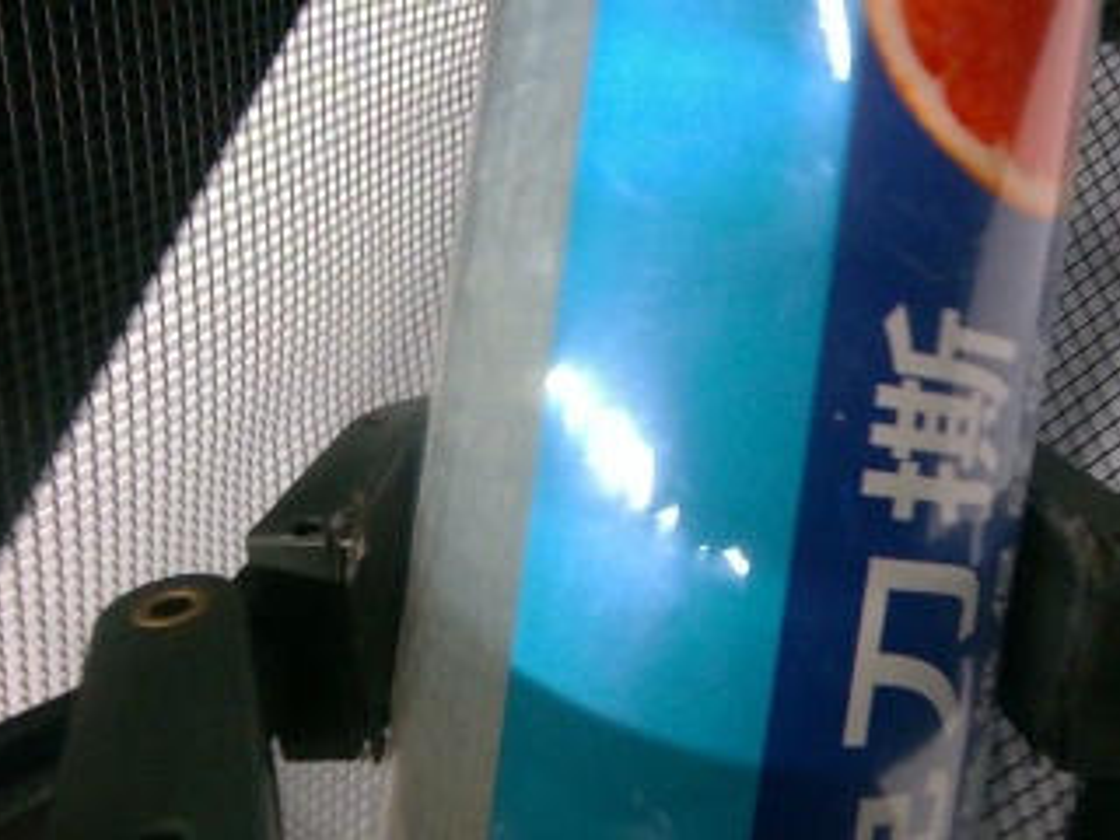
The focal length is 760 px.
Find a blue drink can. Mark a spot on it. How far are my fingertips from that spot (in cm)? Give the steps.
Where the fingertips would meet: pixel (660, 463), depth ≈ 11.2 cm
Blue drink can: pixel (771, 400), depth ≈ 5.5 cm
Forward = object depth - fingertip depth = 5.5 - 11.2 = -5.7 cm
Right of the fingertips ≈ 0.4 cm
Down from the fingertips ≈ -0.8 cm
Straight-line distance = √(forward² + right² + down²) = √((-5.7)² + 0.4² + (-0.8)²) = 5.8 cm
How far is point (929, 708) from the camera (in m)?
0.062
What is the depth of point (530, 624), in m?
0.060
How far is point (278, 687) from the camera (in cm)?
7.1
